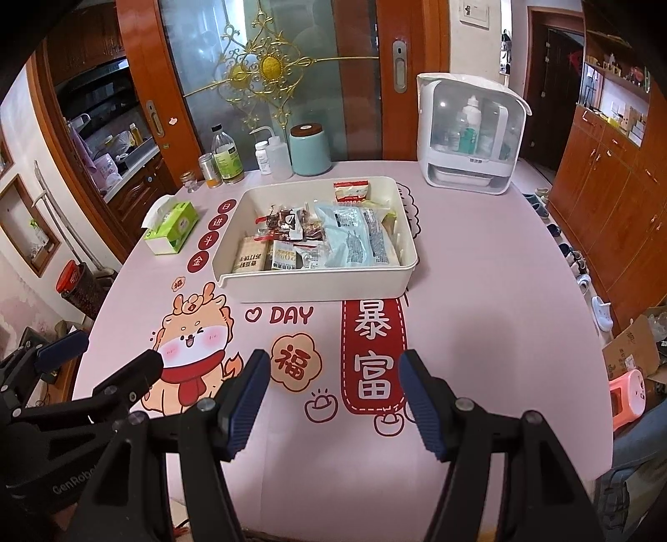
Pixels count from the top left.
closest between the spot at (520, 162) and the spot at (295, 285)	The spot at (295, 285)
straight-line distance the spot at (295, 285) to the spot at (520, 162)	352.8cm
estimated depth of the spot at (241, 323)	40.6cm
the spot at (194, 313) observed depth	42.7cm
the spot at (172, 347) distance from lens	38.5cm
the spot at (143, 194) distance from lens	125.0cm
